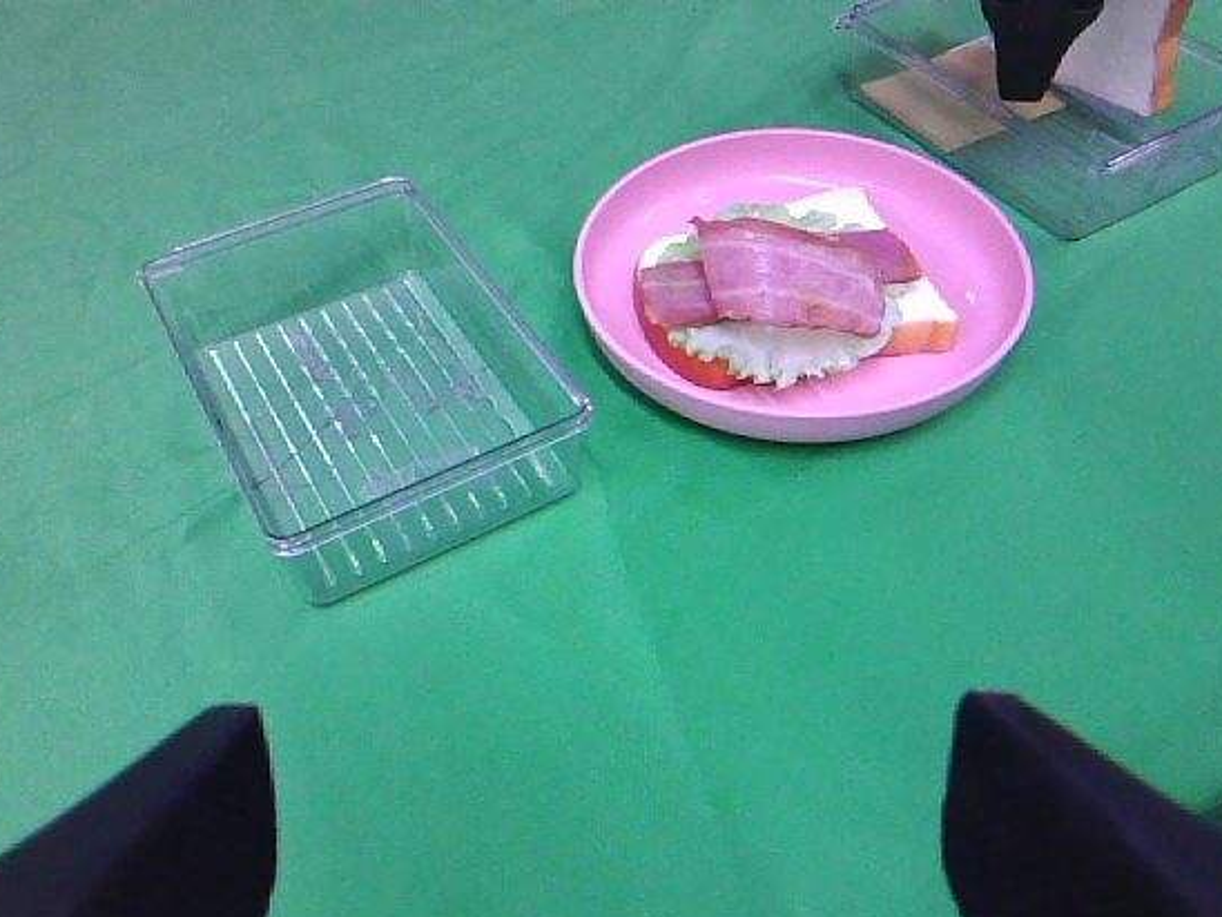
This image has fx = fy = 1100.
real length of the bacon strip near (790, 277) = 3.2 inches.
